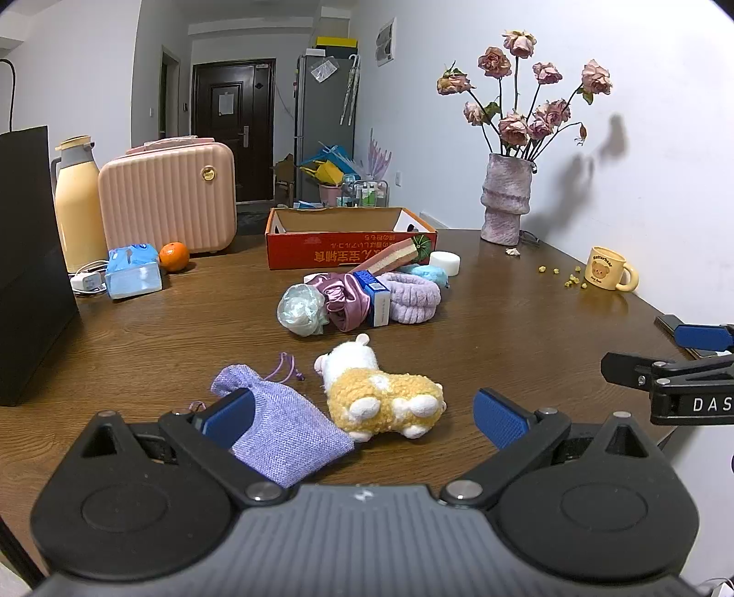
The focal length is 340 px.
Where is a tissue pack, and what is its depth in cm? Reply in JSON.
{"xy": [133, 271], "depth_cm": 48.5}
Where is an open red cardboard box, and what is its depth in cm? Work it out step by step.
Position in the image: (348, 248)
Edges: (265, 239), (437, 234)
Apparent span = √((437 - 265)² + (239 - 234)²) = 172 px
Actual span ≈ 32.4 cm
Depth = focal length × actual span / apparent span = 340 × 32.4 / 172 = 64.0 cm
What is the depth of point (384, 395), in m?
0.279
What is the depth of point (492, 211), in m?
0.842
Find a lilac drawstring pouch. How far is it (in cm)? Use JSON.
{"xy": [285, 427], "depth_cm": 25.3}
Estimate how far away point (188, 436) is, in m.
0.076
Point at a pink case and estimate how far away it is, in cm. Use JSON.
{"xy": [169, 197], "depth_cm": 58.5}
